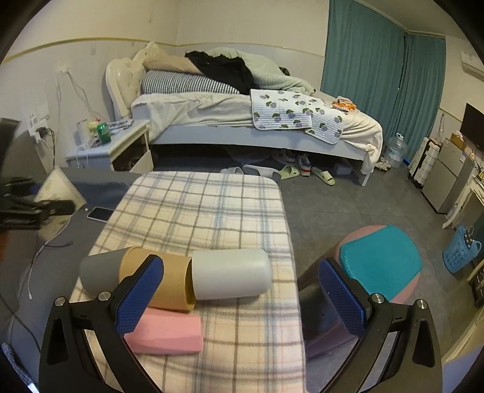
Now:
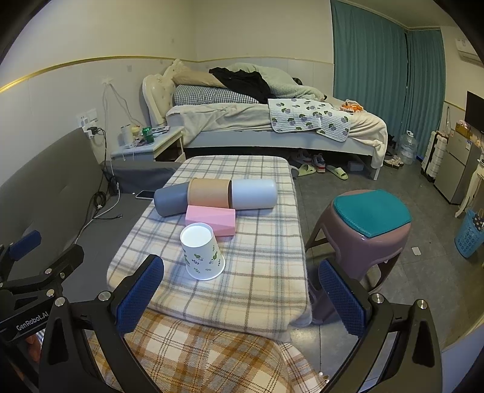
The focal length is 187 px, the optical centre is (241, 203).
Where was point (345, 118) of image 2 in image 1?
[339, 118]
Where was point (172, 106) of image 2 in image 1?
[139, 95]
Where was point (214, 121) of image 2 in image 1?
[185, 114]
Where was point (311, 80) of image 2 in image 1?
[298, 71]
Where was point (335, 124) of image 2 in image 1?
[327, 124]
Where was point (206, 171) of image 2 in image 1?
[160, 204]
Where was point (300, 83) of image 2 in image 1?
[287, 74]
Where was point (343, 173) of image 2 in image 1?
[330, 177]
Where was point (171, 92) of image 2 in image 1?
[140, 79]
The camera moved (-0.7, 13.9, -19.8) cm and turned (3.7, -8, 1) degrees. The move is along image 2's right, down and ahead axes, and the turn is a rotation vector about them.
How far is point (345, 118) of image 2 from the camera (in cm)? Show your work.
Match in image 1: (339, 118)
Lens distortion: too large to triangulate
Estimated depth ≈ 122.0 cm
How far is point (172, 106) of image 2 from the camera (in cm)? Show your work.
Match in image 1: (139, 95)
Lens distortion: too large to triangulate
Estimated depth ≈ 151.3 cm
